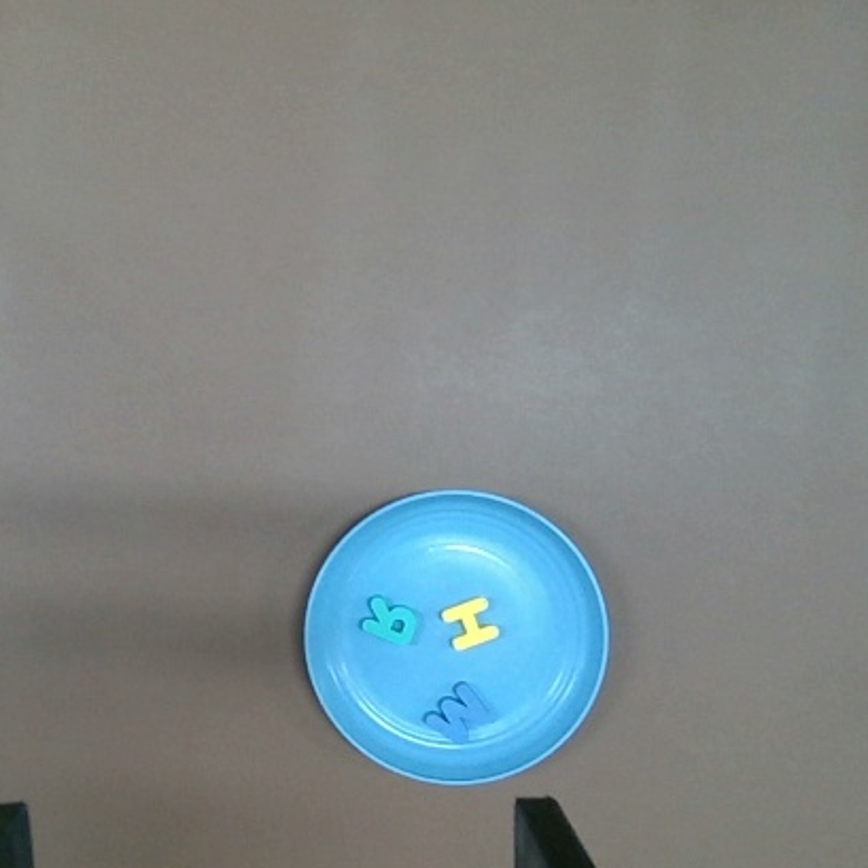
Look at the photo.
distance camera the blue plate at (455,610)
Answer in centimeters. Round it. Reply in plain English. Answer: The blue plate at (455,610) has a depth from the camera of 55 centimeters.
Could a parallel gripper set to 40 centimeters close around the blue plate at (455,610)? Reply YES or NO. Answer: YES
